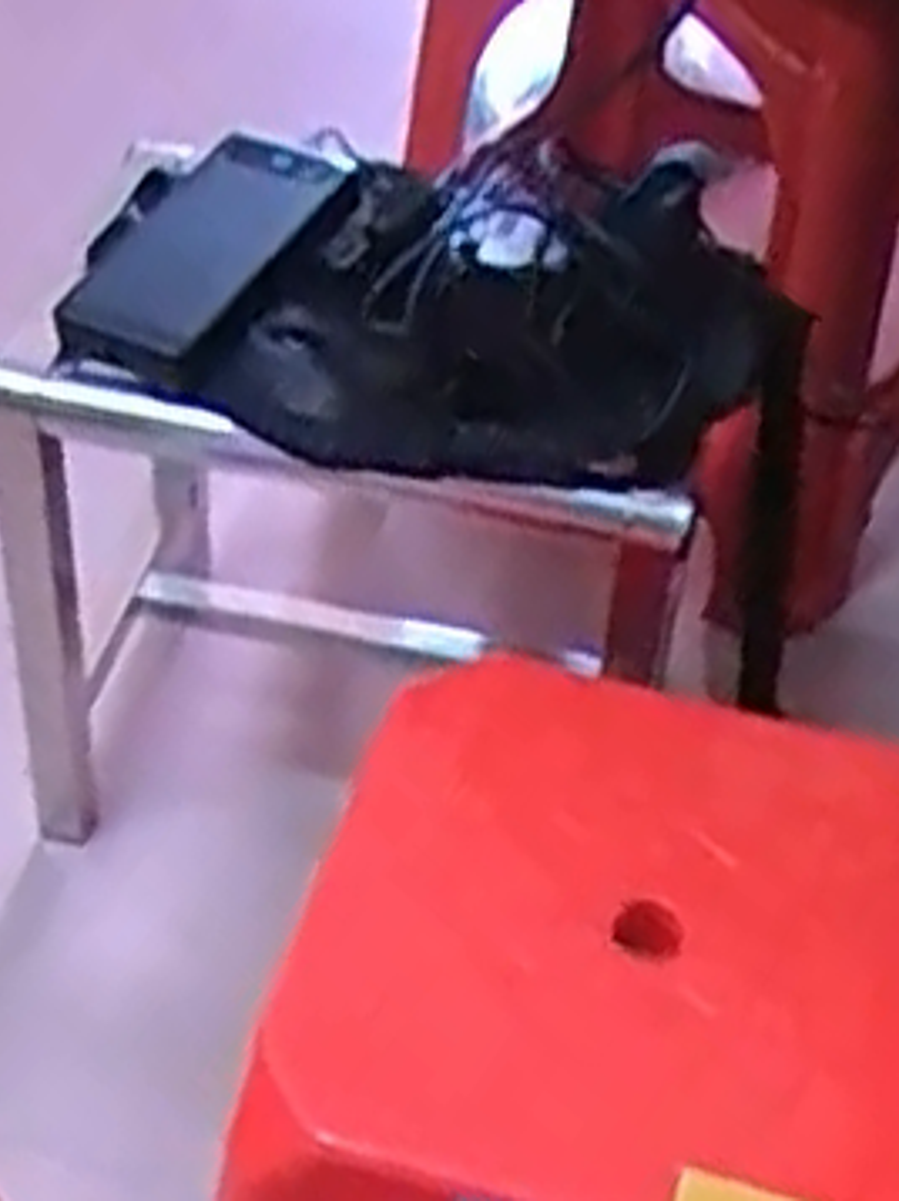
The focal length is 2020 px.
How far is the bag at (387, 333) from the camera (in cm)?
87.3
